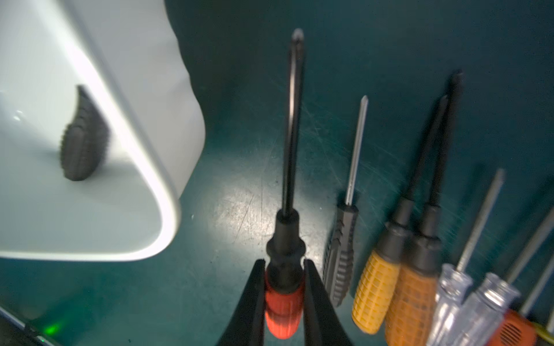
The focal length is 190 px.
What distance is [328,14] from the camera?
128 mm

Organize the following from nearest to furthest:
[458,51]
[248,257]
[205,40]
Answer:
[458,51] < [205,40] < [248,257]

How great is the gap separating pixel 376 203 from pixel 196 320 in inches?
8.10

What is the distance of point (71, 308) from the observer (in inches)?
9.28

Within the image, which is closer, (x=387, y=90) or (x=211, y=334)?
(x=387, y=90)

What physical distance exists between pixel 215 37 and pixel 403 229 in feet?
0.602

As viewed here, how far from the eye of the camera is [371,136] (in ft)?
0.446

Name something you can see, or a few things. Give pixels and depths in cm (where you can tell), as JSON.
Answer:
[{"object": "red-handled screwdriver", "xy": [285, 240]}, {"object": "bench", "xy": [240, 209], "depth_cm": 16.7}]

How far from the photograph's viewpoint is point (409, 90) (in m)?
0.126

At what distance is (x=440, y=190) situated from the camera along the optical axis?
13.3 cm

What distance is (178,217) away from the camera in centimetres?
6.9

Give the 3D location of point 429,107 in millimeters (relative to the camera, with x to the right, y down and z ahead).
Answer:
(100, -37, 126)

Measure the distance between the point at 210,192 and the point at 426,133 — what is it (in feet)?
0.548

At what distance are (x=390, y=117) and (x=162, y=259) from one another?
23.2 centimetres

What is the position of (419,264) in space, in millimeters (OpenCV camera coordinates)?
(94, 59, 126)

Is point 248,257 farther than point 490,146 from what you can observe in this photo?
Yes

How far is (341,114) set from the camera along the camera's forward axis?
0.450 feet

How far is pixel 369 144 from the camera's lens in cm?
13.7
